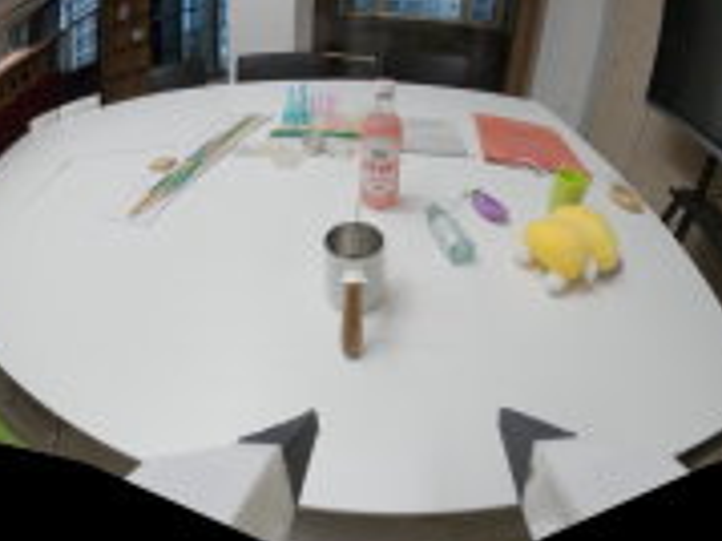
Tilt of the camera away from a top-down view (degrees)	47°
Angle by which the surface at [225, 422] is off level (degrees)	0°
